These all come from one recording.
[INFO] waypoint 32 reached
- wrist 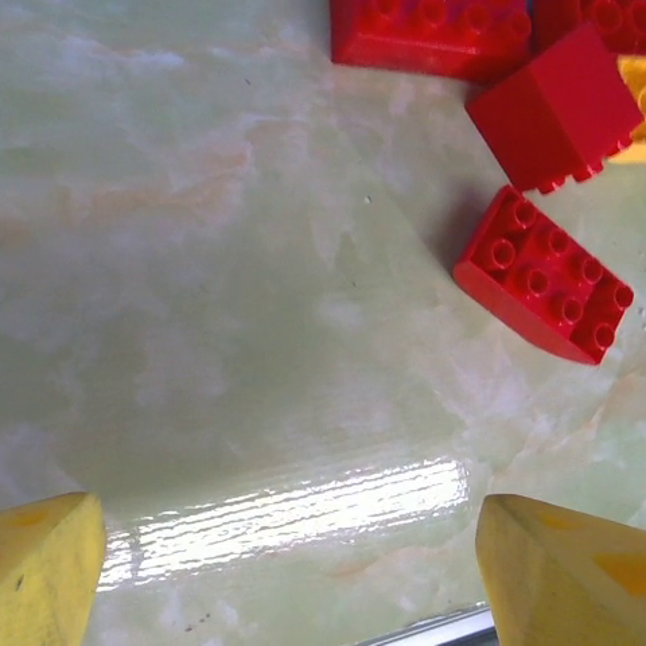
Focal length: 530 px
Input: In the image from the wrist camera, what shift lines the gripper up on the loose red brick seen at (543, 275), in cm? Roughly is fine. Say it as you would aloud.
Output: Eight centimetres right, zero centimetres up.
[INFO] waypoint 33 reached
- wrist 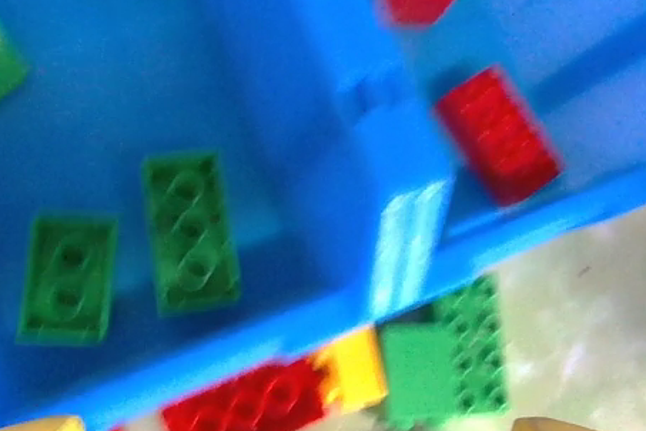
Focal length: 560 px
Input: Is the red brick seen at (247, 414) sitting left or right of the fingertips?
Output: Left.
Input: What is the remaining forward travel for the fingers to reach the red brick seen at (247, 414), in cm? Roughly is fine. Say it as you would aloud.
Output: Ten centimetres.
